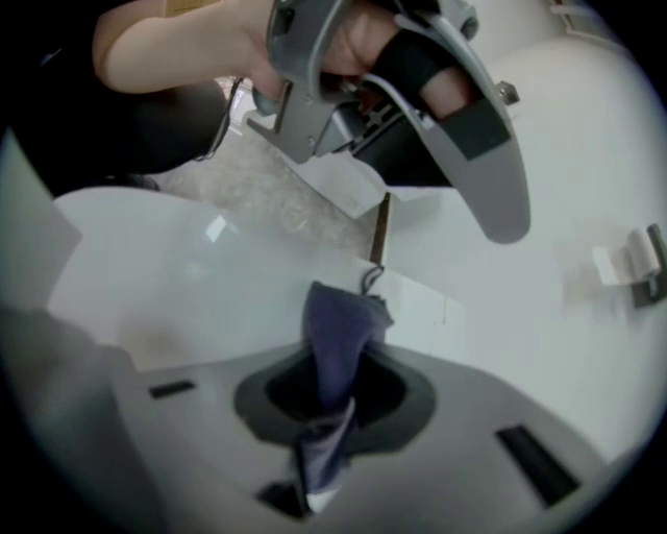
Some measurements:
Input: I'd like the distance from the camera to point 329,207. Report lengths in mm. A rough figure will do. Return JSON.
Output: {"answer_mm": 749}
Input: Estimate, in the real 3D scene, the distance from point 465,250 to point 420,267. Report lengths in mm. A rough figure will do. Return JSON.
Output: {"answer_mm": 185}
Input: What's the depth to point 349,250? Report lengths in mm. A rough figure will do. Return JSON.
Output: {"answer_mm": 784}
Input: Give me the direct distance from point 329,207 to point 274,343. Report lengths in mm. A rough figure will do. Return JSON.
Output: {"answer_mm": 743}
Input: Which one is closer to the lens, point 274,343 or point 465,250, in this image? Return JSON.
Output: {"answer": "point 274,343"}
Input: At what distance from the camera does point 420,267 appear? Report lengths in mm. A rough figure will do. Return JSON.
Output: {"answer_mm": 599}
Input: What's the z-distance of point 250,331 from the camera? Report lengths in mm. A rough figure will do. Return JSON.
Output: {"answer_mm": 82}
